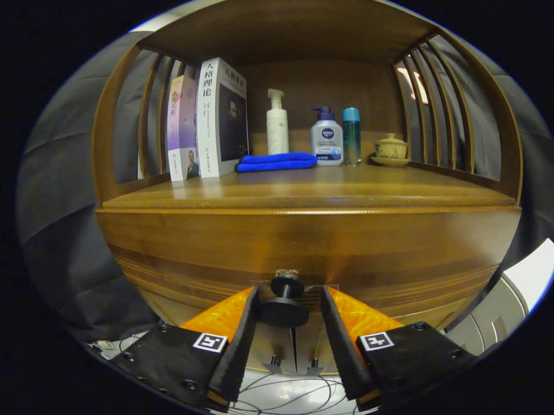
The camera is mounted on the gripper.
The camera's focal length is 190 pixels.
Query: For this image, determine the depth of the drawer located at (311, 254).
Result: 13.2cm.
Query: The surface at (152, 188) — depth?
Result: 24.4cm.
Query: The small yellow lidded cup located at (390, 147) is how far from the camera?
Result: 31.6cm.
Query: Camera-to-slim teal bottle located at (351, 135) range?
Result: 33.3cm.
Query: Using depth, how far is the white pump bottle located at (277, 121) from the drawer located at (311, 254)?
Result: 31.0cm.
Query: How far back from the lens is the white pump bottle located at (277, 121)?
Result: 33.6cm.
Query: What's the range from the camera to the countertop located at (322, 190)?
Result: 14.8cm.
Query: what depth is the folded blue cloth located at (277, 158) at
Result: 30.4cm.
